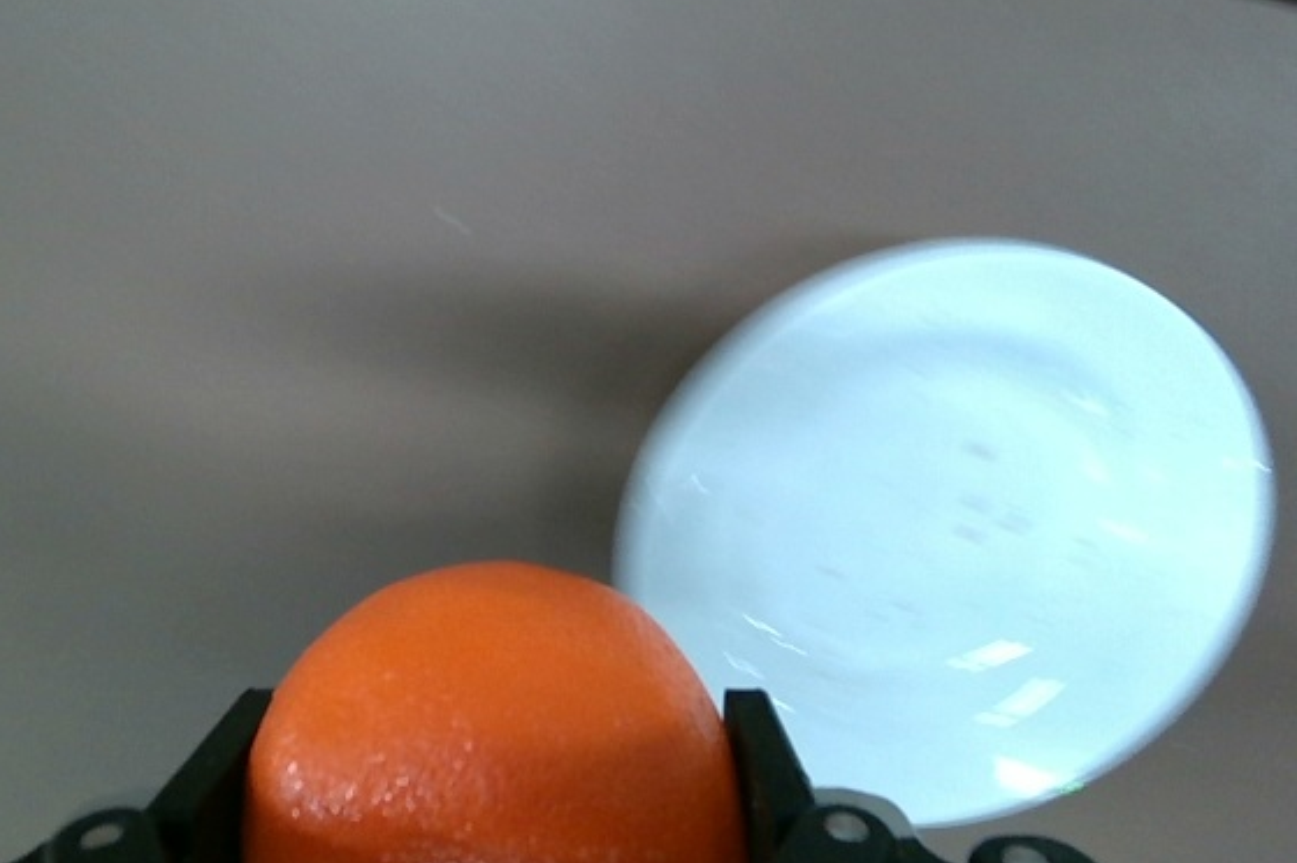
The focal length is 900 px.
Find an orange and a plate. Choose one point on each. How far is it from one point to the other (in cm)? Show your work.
Orange: pixel (495, 752), depth ≈ 11.3 cm
Plate: pixel (950, 504), depth ≈ 32.8 cm
Offset in the image plane ≈ 15.0 cm
Depth offset = 32.8 - 11.3 = 21.5 cm
Total distance = sqrt(offset in the image plane^2 + depth offset^2) = sqrt(15.0^2 + 21.5^2) = 26.2 cm
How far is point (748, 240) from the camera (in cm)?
31.0
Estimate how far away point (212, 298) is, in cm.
30.9
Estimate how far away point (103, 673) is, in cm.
35.1
